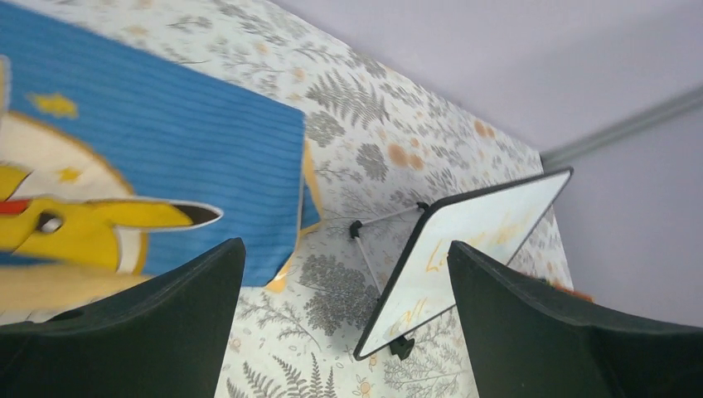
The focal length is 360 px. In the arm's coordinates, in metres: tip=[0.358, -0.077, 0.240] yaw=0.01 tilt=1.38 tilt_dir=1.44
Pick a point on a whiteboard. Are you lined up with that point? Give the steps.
Whiteboard: pixel (489, 217)
Where the gripper would land, going straight down: (202, 316)
Gap right in the image ≈ 0.218 m
Gap up in the image ≈ 0.095 m
Image right, in the arm's axes = (cos(yaw), sin(yaw)) = (cos(0.01), sin(0.01)) = (1.000, 0.010)
Image up, in the arm's axes = (-sin(yaw), cos(yaw)) = (-0.010, 1.000)
Move = gap right · image right + gap up · image up = 0.218 · (1.000, 0.010) + 0.095 · (-0.010, 1.000) = (0.217, 0.097) m
Goal = tip + move = (0.358, -0.077) + (0.217, 0.097) = (0.575, 0.020) m
Distance to move = √(0.217² + 0.097²) = 0.238 m
Lined up (within 0.02 m)? 0.238 ≥ 0.02, so no
